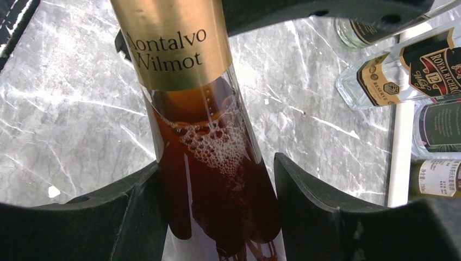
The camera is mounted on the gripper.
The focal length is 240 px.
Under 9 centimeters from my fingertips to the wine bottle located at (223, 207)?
Yes
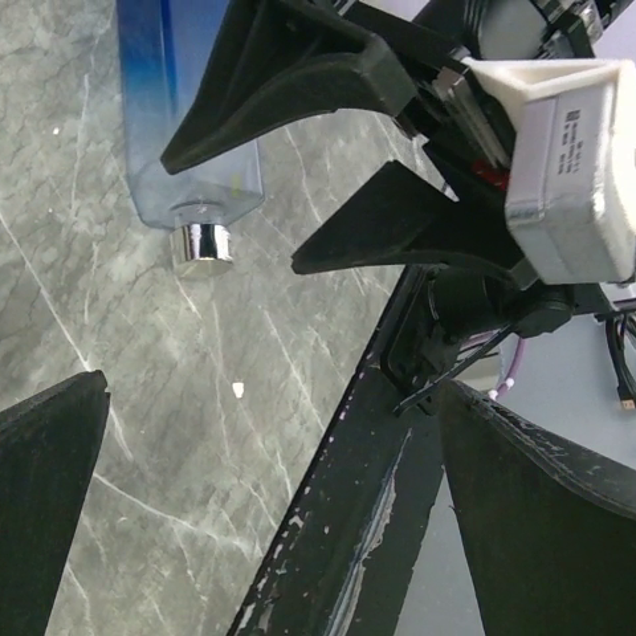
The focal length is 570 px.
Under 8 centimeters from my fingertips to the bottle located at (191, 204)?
No
